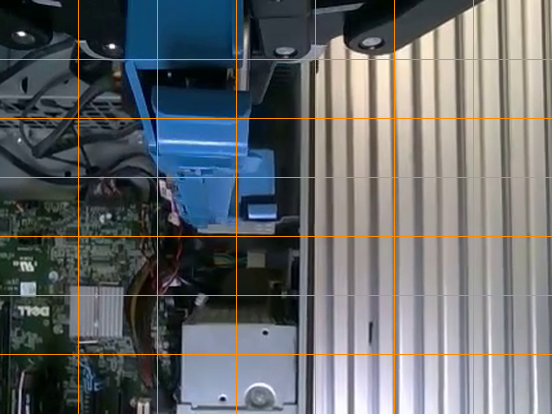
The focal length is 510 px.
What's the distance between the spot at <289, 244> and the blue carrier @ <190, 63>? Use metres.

0.211 m

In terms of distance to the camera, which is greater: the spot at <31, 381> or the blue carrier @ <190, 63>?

the spot at <31, 381>

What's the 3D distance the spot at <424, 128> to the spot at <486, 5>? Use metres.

0.123 m

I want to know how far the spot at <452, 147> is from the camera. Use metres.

0.460 m

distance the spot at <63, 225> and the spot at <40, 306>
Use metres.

0.070 m

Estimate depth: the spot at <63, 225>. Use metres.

0.416 m

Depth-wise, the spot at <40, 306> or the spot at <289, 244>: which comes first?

the spot at <289, 244>

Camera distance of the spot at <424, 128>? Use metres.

0.460 m

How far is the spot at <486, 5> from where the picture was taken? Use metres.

0.471 m

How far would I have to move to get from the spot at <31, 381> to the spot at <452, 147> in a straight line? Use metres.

0.386 m

